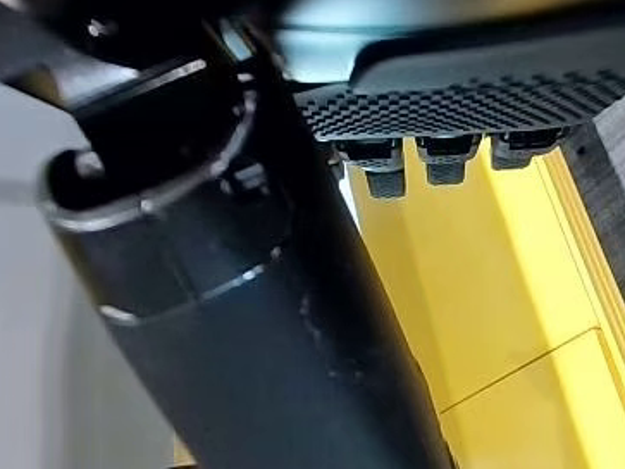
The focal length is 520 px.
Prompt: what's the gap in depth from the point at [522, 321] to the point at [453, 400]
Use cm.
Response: Around 11.3 cm.

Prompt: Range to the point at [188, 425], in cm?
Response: Around 6.5 cm.

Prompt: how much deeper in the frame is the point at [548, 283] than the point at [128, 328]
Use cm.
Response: Around 54.0 cm.

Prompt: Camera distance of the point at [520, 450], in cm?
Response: Around 60.2 cm.

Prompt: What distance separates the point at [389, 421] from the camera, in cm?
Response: Around 6.3 cm.

